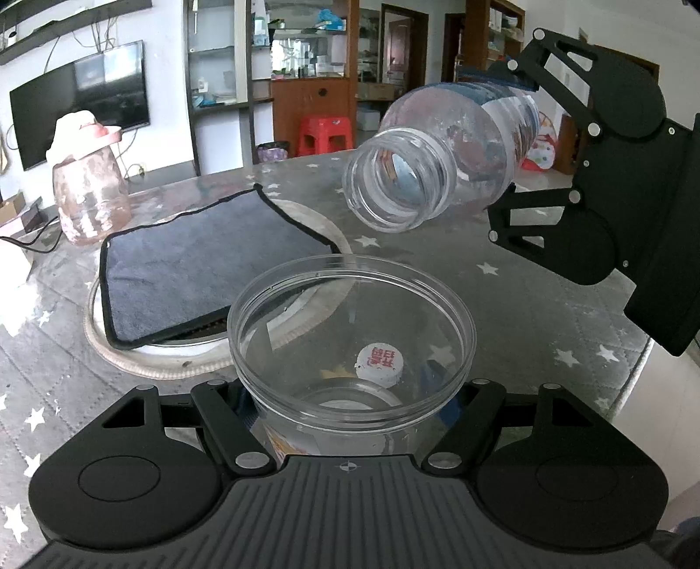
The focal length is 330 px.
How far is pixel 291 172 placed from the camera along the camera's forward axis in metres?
0.532

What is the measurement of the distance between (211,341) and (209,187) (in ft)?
1.161

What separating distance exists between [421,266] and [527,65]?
0.208m

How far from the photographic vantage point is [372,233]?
1.157 feet

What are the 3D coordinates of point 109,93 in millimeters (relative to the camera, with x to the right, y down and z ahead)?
(-1483, -1222, 1341)

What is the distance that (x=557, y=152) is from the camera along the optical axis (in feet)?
10.149

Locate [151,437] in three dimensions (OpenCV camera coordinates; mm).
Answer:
(-46, 35, 62)

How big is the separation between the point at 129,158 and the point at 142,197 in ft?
5.979

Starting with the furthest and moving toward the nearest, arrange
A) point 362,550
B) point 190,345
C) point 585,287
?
point 585,287
point 190,345
point 362,550

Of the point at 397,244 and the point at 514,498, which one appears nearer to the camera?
the point at 514,498

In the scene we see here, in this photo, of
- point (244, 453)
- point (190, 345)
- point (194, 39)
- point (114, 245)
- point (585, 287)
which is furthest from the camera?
point (194, 39)

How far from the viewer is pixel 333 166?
1.850 feet

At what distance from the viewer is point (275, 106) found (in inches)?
79.45

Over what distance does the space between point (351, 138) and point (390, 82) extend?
8.991ft

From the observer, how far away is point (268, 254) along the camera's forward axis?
30.8cm

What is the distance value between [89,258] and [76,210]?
7.0 cm

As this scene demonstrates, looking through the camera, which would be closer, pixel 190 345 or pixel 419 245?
pixel 190 345

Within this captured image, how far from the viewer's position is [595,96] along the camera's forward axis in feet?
0.318

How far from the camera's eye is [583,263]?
0.417ft

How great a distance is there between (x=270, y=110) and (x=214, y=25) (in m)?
0.793

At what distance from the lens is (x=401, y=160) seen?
10.3cm

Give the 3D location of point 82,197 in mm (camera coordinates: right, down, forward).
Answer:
(-338, -117, 302)

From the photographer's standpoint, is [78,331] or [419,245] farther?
[419,245]
